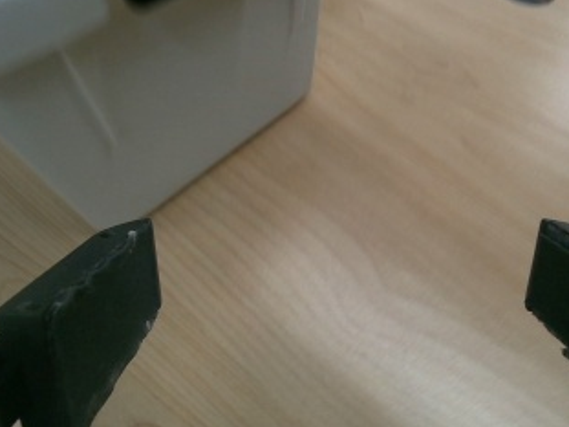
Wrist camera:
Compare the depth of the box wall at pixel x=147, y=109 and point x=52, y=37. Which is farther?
the box wall at pixel x=147, y=109
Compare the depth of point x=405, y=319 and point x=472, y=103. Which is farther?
point x=472, y=103
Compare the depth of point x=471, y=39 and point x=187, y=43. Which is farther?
point x=471, y=39
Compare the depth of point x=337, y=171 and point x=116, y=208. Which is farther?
point x=337, y=171
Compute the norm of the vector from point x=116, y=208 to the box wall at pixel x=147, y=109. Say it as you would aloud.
five centimetres
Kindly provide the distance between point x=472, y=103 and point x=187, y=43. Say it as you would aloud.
nineteen centimetres
